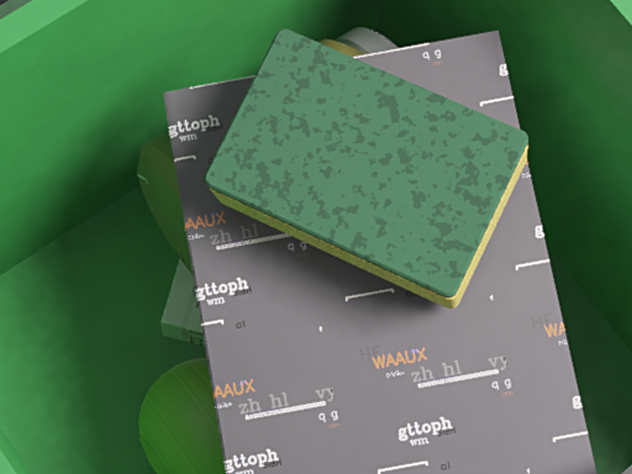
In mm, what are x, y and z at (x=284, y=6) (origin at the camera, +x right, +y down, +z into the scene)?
(-14, -106, 662)

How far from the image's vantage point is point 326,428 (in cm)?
56.6

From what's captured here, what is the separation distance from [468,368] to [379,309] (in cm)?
4.2

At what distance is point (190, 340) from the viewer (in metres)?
0.712

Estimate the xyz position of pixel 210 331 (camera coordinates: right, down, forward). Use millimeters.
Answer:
(-42, 38, 575)

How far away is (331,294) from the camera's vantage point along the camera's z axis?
57.6 centimetres

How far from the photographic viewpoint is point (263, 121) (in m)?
0.554

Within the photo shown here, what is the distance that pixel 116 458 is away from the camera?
0.698 m

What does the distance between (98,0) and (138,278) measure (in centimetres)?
21.7

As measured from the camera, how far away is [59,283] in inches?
28.47

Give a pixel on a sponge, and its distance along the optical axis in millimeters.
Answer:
(368, 167), 545 millimeters

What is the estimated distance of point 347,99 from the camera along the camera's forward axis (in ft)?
1.810

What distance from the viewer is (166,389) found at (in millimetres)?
653

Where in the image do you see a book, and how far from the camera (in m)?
(380, 369), 0.570 m
